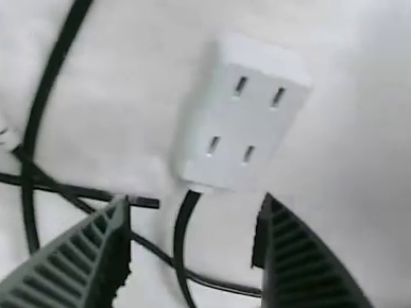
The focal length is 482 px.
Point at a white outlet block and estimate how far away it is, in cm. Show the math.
Position in the image: (239, 126)
Edge pixels: (188, 95), (281, 140)
Size in pixels = sqrt((281 - 188)**2 + (140 - 95)**2) = 103 px
Real size ~ 3.4 cm
Distance from the camera = focal length * real size / size in pixels = 482 * 3.4 / 103 = 15.9 cm
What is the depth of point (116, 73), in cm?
14.7
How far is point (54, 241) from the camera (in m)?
0.109
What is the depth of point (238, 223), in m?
0.189
